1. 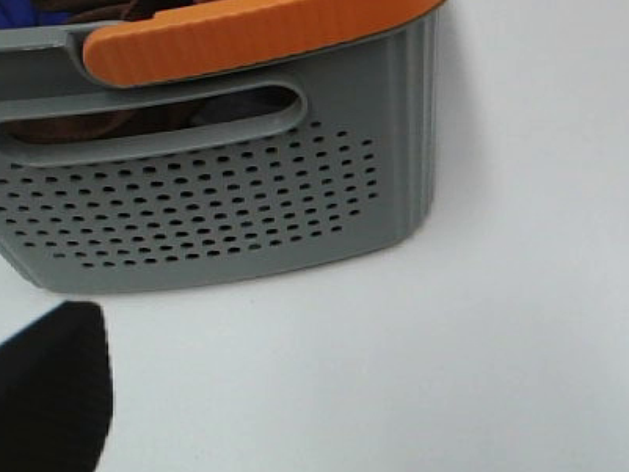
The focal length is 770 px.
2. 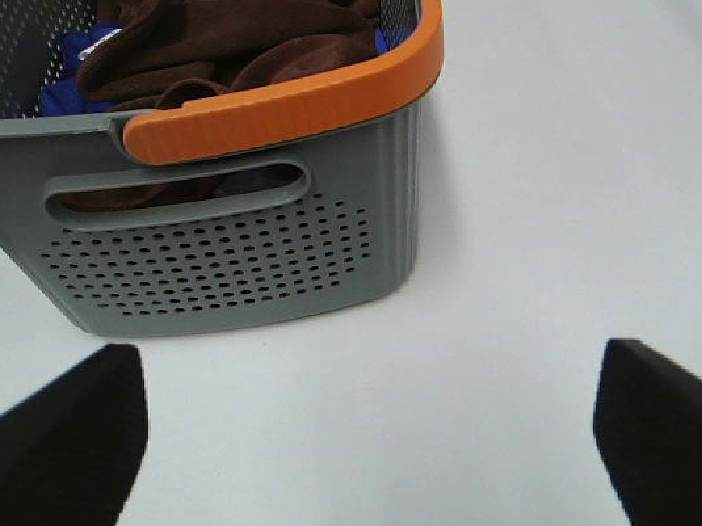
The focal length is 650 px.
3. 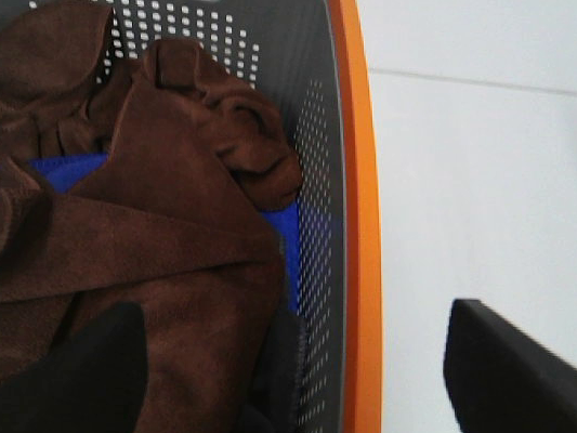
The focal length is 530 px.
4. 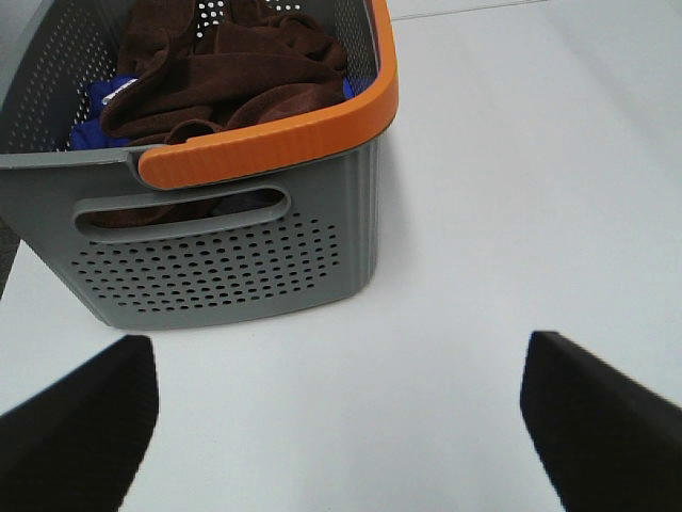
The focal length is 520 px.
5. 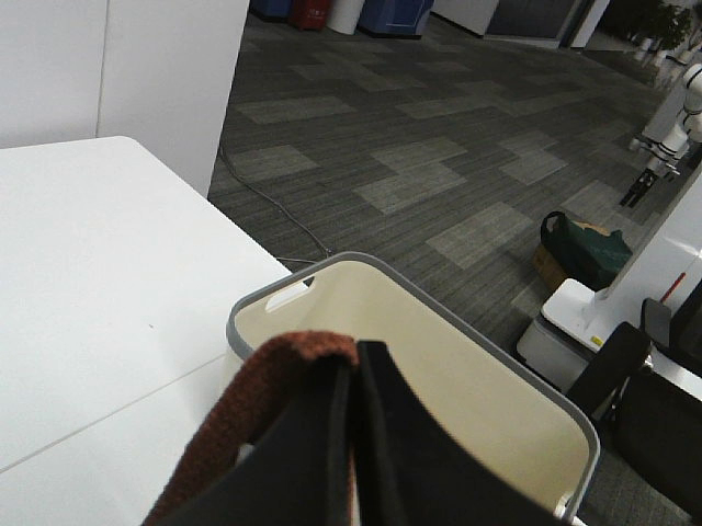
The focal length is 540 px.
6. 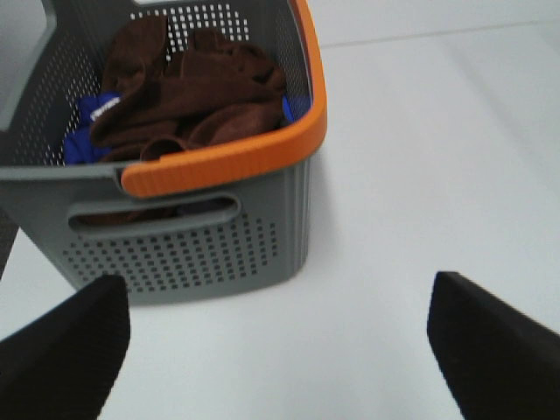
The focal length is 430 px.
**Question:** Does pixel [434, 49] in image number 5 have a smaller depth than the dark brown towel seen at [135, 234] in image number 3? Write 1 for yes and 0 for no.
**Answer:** 0

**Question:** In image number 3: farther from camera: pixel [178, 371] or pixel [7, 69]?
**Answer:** Pixel [7, 69].

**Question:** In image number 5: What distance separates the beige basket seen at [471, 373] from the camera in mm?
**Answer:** 658 millimetres.

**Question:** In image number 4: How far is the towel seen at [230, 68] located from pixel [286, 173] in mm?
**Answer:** 180 millimetres.

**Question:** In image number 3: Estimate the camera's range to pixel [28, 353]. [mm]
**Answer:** 254 millimetres.

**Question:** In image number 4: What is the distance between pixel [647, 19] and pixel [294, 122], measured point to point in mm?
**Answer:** 607 millimetres.

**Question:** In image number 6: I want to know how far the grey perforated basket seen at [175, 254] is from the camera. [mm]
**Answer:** 354 millimetres.

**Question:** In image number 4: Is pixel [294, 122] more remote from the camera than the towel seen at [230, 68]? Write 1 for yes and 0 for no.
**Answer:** 0

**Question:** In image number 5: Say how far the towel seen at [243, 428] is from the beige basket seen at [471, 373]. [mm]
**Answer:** 584 millimetres.

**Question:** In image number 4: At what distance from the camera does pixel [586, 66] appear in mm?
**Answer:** 607 millimetres.

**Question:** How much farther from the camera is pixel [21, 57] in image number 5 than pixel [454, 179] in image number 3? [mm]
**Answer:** 480 millimetres.

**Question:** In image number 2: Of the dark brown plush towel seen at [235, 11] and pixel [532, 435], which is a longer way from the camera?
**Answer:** The dark brown plush towel seen at [235, 11].

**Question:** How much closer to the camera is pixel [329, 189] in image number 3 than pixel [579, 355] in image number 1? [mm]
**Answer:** 98 millimetres.

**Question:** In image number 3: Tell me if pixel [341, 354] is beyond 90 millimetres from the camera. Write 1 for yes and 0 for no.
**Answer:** 1

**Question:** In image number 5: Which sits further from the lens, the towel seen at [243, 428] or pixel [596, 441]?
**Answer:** Pixel [596, 441].

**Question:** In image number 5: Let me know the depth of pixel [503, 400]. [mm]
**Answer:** 641 millimetres.

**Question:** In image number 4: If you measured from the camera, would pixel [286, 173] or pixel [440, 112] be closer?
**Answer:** Pixel [286, 173].

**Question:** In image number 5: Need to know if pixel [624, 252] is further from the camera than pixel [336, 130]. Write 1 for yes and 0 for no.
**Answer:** 0

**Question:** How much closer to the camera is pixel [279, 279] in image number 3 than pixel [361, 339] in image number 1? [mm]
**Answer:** 85 millimetres.

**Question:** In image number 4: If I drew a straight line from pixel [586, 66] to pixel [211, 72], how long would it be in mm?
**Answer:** 430 millimetres.

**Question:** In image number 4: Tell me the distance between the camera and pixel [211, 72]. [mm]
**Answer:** 426 millimetres.

